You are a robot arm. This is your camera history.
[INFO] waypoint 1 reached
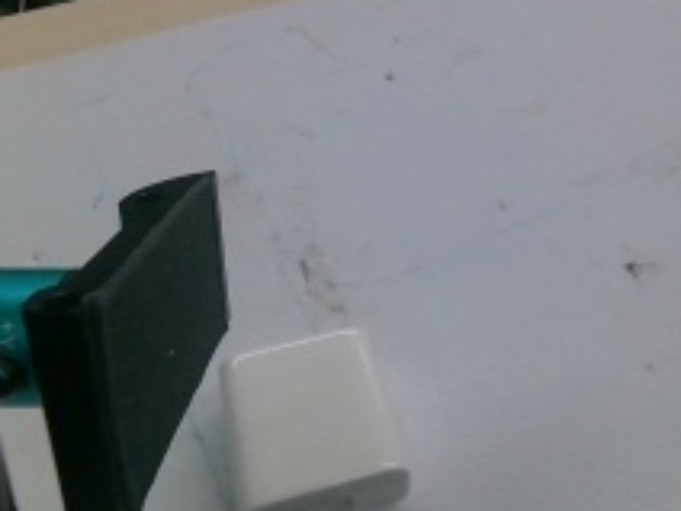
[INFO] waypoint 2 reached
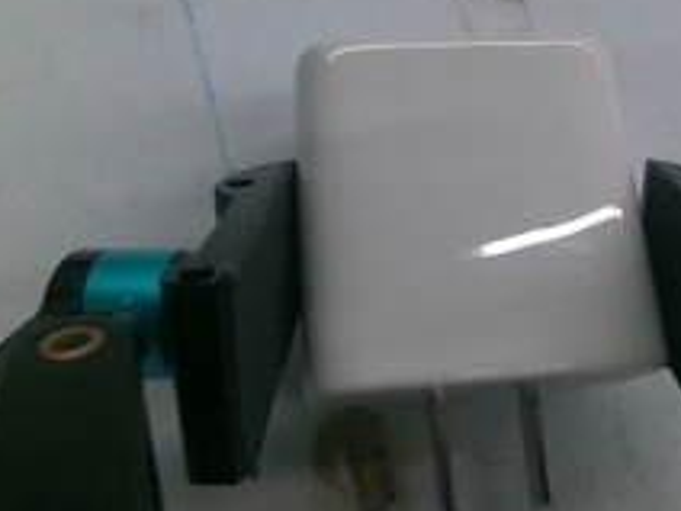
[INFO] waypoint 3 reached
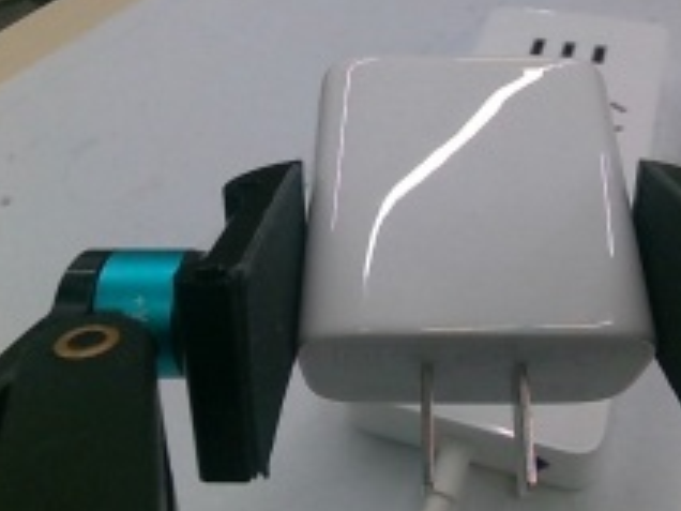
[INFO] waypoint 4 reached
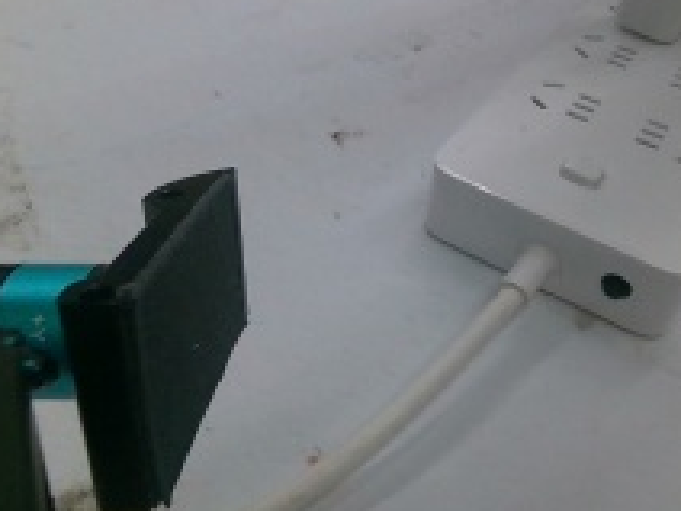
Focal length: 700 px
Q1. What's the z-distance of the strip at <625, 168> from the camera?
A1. 21.6 centimetres

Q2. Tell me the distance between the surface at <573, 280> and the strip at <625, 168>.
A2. 4.2 centimetres

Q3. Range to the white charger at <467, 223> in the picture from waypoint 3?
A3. 8.5 centimetres

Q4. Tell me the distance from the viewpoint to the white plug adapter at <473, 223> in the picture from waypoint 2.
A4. 8.4 centimetres

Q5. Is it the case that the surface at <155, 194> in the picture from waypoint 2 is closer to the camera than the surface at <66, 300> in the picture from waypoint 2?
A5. no

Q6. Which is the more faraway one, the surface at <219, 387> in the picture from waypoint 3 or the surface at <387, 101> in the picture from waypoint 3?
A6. the surface at <387, 101> in the picture from waypoint 3

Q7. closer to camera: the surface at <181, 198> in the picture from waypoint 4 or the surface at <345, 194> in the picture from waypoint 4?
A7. the surface at <181, 198> in the picture from waypoint 4

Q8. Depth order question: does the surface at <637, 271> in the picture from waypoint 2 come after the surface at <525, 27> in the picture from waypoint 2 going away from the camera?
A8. no

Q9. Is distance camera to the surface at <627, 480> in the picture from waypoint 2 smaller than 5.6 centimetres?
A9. no

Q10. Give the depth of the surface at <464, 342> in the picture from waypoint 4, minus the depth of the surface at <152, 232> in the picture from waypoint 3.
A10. -13.4 centimetres

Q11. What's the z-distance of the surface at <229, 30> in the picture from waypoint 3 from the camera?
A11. 41.4 centimetres

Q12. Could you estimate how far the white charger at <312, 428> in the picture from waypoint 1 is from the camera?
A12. 19.9 centimetres

